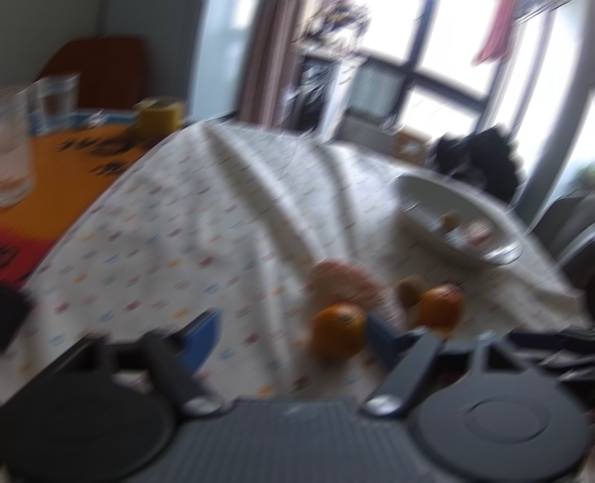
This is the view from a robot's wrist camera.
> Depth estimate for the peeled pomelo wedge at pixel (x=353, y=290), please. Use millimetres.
The estimated depth of the peeled pomelo wedge at pixel (x=353, y=290) from the camera is 240 millimetres.
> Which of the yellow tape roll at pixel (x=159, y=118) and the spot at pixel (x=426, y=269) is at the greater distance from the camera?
Comparing how far the yellow tape roll at pixel (x=159, y=118) and the spot at pixel (x=426, y=269) are from the camera, the farther is the yellow tape roll at pixel (x=159, y=118).
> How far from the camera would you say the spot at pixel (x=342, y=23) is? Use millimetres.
From where the picture was taken, the spot at pixel (x=342, y=23) is about 2271 millimetres away.
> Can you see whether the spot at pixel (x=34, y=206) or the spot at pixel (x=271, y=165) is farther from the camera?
Depth comparison of the spot at pixel (x=34, y=206) and the spot at pixel (x=271, y=165): the farther is the spot at pixel (x=271, y=165).
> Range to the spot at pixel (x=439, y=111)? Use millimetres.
The distance from the camera to the spot at pixel (x=439, y=111) comes out to 2479 millimetres.
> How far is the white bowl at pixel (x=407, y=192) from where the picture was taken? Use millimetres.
The depth of the white bowl at pixel (x=407, y=192) is 425 millimetres.
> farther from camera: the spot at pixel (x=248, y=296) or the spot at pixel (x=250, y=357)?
When the spot at pixel (x=248, y=296) and the spot at pixel (x=250, y=357) are compared by camera distance, the farther is the spot at pixel (x=248, y=296).
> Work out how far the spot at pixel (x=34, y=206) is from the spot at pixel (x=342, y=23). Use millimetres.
The 3D distance between the spot at pixel (x=34, y=206) and the spot at pixel (x=342, y=23) comes to 2900 millimetres.
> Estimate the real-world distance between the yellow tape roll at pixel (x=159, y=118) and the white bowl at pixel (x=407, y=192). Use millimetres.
Measured in 3D, the distance from the yellow tape roll at pixel (x=159, y=118) to the white bowl at pixel (x=407, y=192) is 395 millimetres.
